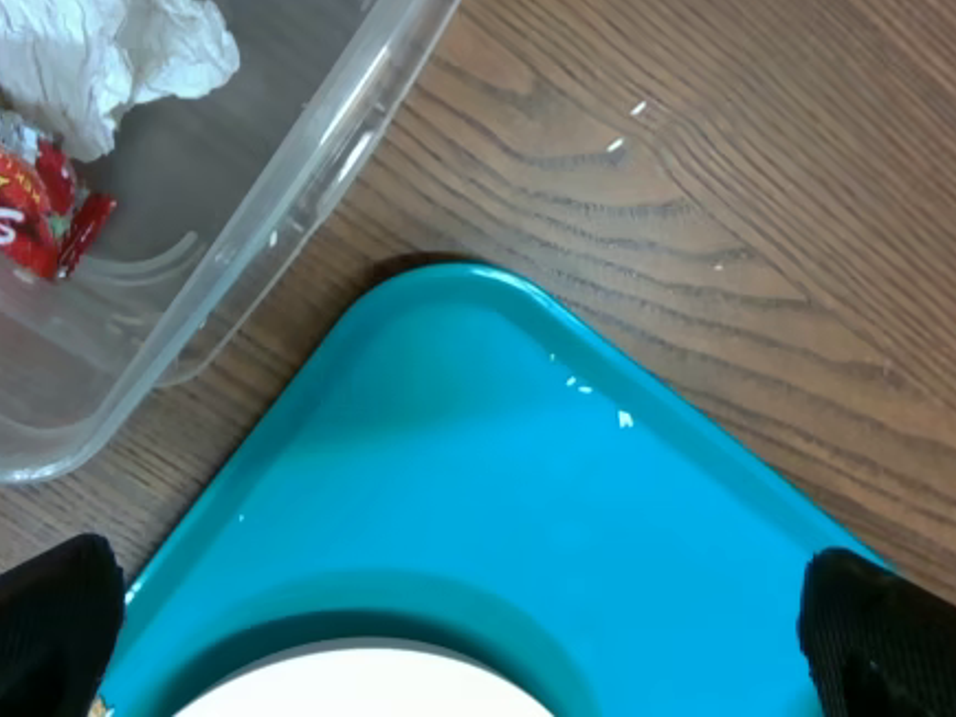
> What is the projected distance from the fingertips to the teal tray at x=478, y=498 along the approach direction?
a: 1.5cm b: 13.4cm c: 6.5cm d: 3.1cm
b: 13.4cm
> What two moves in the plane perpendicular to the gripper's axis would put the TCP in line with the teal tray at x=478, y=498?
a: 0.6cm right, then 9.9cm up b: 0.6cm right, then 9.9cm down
b: 0.6cm right, then 9.9cm down
